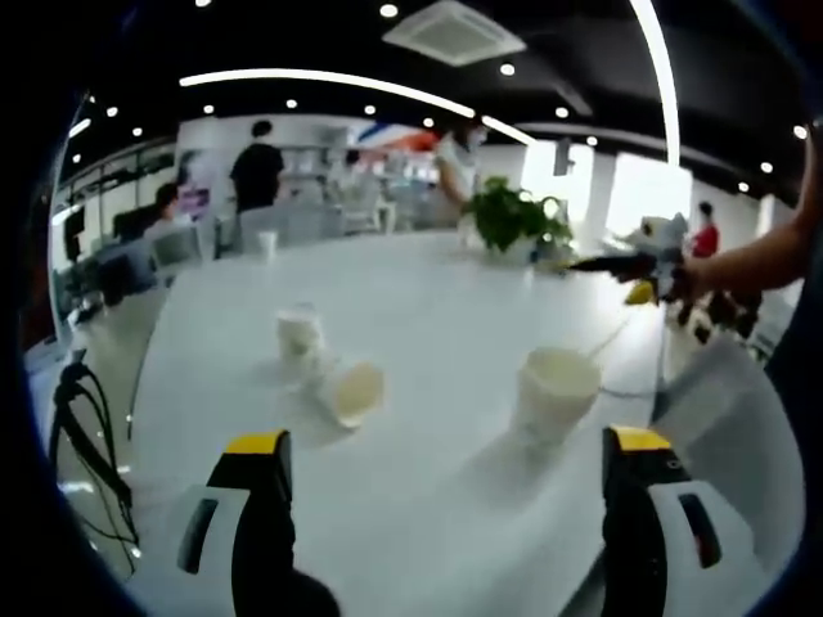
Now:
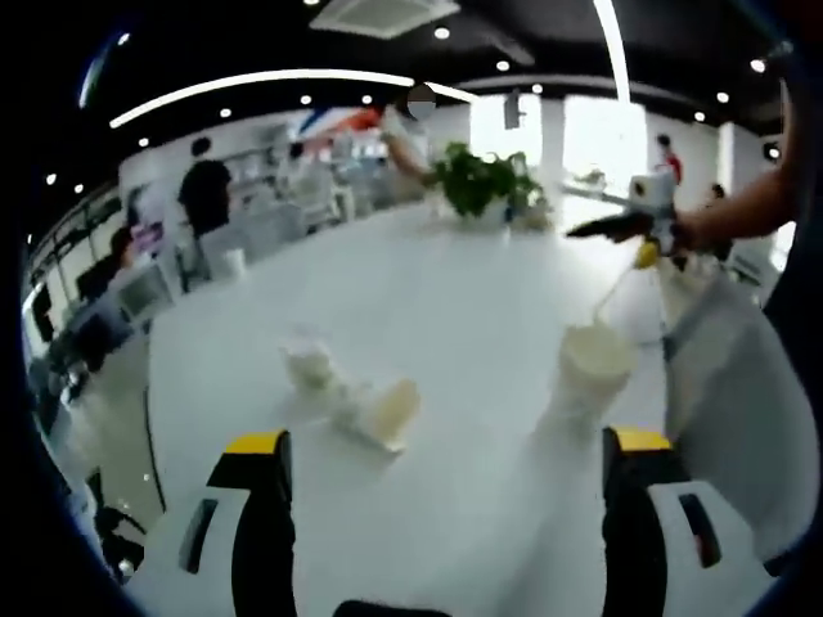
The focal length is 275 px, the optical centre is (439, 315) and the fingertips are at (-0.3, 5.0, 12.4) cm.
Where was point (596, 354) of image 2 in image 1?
[562, 378]
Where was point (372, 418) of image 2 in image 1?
[333, 391]
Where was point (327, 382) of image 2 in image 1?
[306, 351]
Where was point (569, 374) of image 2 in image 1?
[529, 395]
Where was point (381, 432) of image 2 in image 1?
[339, 407]
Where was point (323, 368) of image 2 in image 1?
[308, 339]
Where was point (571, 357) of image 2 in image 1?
[534, 378]
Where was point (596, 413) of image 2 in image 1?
[555, 441]
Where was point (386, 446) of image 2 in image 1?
[340, 421]
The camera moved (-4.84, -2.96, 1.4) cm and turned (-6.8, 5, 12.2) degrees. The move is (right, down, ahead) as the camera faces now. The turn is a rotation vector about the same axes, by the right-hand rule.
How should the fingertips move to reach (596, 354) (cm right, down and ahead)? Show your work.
In image 1: (562, 378)
Lens distortion: too large to triangulate
Estimated depth ~ 22.9 cm
Right of the camera ~ 15.0 cm
Down from the camera ~ 3.6 cm
From the fingertips = (right, down, depth) - fingertips = (15.0, 3.6, 22.9) - (-0.3, 5.0, 12.4) = (15.3, -1.4, 10.5) cm
Between the fingers? no
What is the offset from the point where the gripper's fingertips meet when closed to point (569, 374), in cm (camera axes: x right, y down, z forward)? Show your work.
In image 1: (529, 395)
Lens distortion: too large to triangulate
Estimated depth ~ 21.2 cm
Right of the camera ~ 11.1 cm
Down from the camera ~ 5.0 cm
From the fingertips = (right, down, depth) - fingertips = (11.1, 5.0, 21.2) - (-0.3, 5.0, 12.4) = (11.4, 0.0, 8.8) cm
Between the fingers? no
